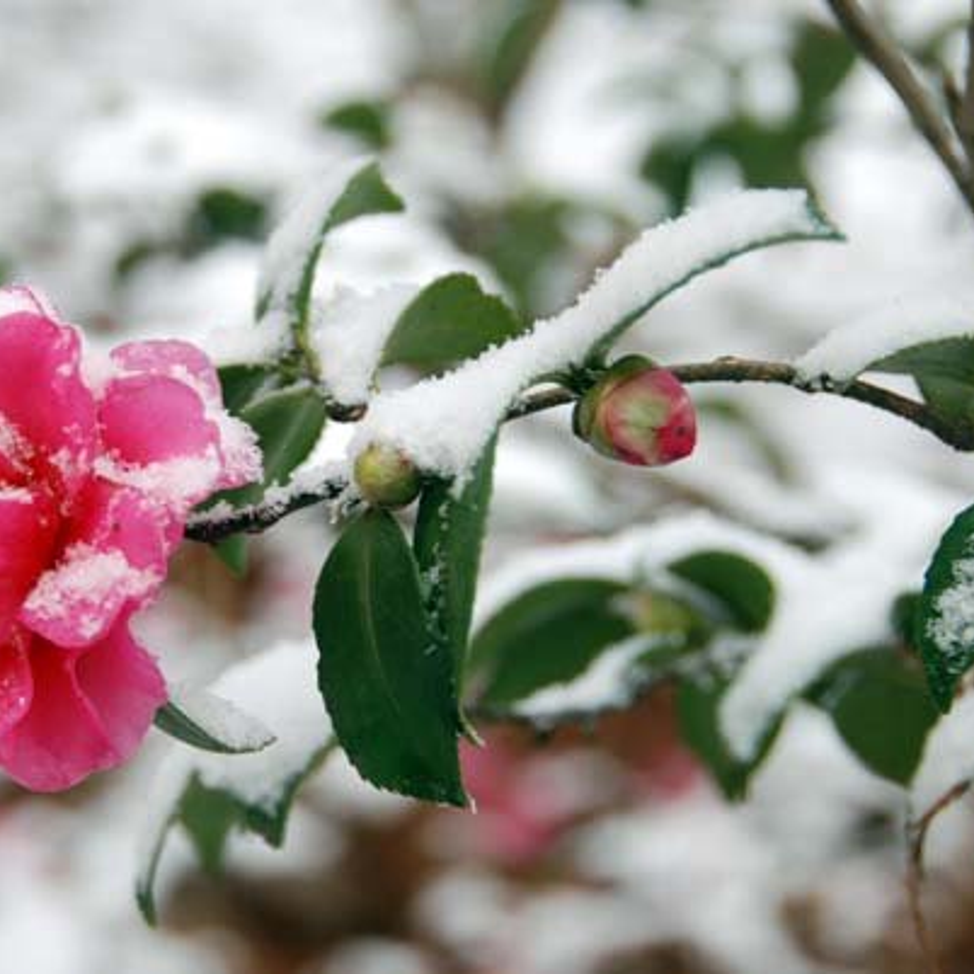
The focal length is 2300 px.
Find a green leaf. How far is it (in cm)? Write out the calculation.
Pixel: (386, 665)
Edges: (352, 522), (420, 798)
Apparent span = √((420 - 352)² + (798 - 522)²) = 284 px
Physical span ≈ 4.7 cm
Depth = focal length · physical span / apparent span = 2300 · 4.7 / 284 = 38.1 cm
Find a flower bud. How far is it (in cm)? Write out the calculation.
Pixel: (638, 415)
Edges: (582, 398), (696, 432)
Apparent span = √((696 - 582)² + (432 - 398)²) = 119 px
Physical span ≈ 1.9 cm
Depth = focal length · physical span / apparent span = 2300 · 1.9 / 119 = 36.7 cm
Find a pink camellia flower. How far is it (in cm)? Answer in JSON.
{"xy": [8, 531], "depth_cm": 35.8}
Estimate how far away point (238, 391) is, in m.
0.43
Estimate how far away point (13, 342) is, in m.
0.36
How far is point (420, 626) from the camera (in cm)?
37.5
